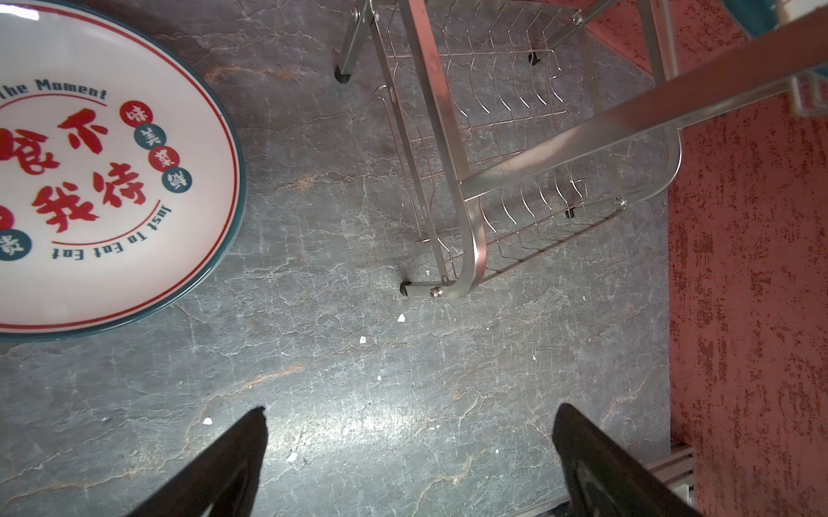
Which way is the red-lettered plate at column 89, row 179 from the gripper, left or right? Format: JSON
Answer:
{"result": "left"}
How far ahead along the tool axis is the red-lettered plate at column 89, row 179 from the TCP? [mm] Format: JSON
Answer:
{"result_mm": 137}
